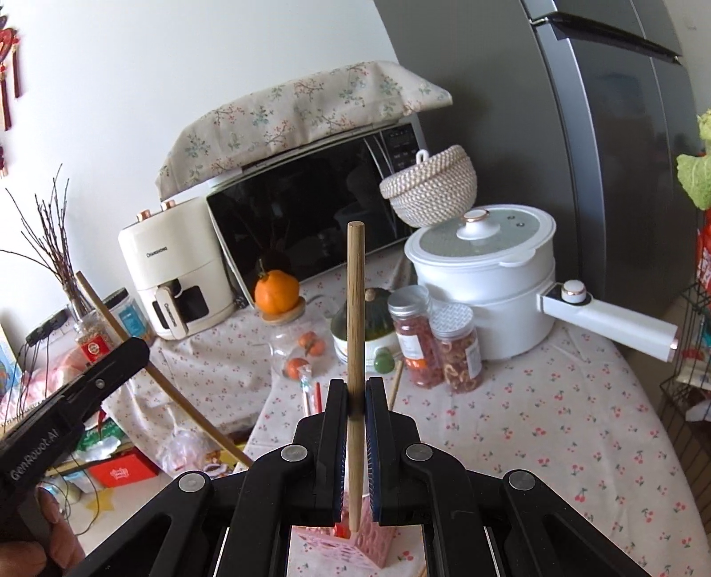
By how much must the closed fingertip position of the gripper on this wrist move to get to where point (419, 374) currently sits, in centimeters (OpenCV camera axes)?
(9.0, 7.4, 34.0)

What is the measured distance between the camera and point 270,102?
0.52m

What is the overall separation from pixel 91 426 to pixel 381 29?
1.50m

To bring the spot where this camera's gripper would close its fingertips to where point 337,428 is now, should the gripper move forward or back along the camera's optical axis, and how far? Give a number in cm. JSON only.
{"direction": "back", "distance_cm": 3.8}

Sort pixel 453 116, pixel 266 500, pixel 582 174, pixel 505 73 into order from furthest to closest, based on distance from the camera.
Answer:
pixel 453 116, pixel 505 73, pixel 582 174, pixel 266 500

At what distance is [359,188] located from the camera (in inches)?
25.65

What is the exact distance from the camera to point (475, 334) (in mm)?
413

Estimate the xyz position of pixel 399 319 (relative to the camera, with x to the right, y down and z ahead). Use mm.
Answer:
(56, 28, 436)

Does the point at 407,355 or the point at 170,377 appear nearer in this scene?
the point at 407,355

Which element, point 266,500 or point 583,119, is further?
point 583,119

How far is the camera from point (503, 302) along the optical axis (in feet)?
1.33

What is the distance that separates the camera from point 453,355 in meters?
0.41

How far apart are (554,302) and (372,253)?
44.7 cm

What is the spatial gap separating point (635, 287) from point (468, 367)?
1.759 feet

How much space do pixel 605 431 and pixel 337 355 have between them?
47.8 cm

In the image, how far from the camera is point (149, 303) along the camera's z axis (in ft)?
2.15

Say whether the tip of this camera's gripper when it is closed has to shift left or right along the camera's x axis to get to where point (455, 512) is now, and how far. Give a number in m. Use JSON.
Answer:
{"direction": "right", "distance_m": 0.019}

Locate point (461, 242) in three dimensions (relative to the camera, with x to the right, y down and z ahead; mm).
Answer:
(151, -81, 455)

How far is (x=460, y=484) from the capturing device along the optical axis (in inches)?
2.46

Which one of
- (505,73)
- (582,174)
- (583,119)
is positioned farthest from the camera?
(505,73)

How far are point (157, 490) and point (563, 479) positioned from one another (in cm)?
108.9

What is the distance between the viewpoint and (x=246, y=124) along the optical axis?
1.707 feet

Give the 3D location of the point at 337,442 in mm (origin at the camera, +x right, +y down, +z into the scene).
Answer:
(-6, 39, 84)

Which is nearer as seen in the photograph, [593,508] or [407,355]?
[593,508]

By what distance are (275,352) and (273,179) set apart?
0.32 m

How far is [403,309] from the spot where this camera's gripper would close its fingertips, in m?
0.30

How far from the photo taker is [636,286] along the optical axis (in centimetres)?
57.0
